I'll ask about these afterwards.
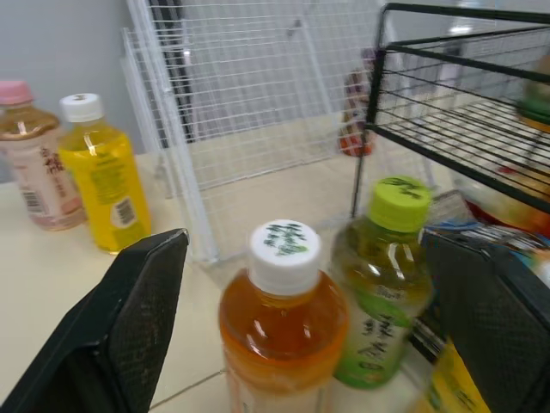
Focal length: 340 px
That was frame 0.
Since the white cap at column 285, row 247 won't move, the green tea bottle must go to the left in the image to meet it.
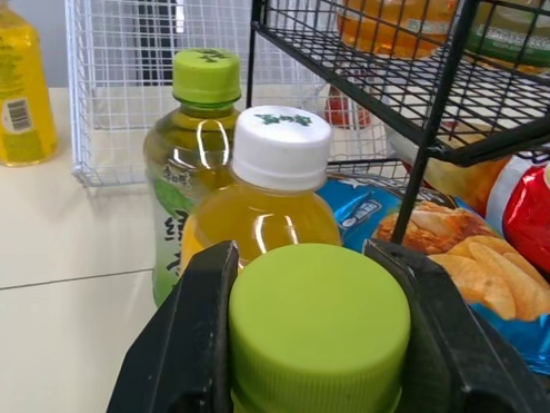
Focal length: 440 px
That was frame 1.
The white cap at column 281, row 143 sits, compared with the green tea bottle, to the right in the photo.
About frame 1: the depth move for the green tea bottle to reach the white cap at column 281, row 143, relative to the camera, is closer
